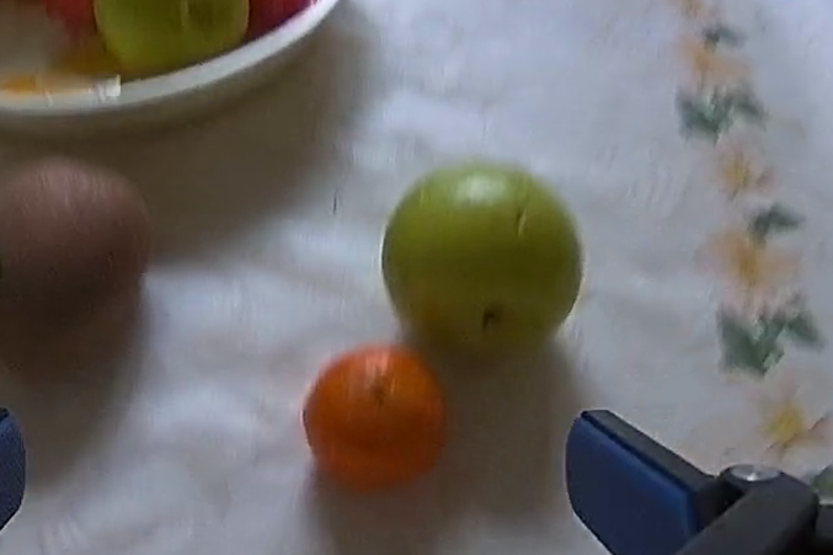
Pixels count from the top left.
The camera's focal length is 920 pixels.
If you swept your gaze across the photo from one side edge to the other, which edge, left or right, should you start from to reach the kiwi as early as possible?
left
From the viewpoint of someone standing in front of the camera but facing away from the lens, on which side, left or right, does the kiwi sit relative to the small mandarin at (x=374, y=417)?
left
